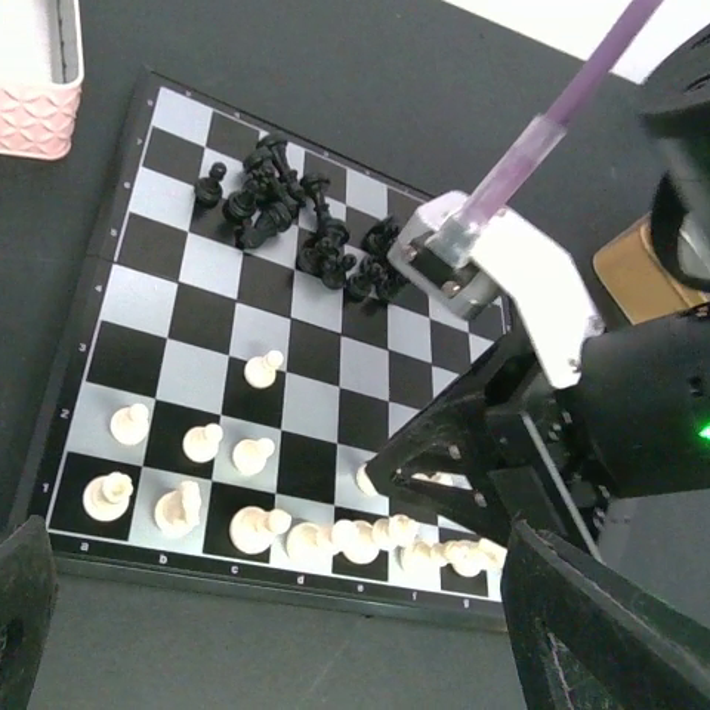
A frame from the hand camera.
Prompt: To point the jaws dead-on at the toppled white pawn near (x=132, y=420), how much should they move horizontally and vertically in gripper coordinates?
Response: Move 6.2 cm left and 5.4 cm down.

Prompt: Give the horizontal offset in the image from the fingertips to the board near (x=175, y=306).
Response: Should be 5.4 cm left.

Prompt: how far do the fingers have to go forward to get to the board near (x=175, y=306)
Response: About 19.5 cm.

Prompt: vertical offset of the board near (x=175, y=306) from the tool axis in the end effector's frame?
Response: The gripper should go 2.9 cm down.

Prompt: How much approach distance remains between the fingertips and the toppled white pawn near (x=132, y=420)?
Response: 13.0 cm ahead.

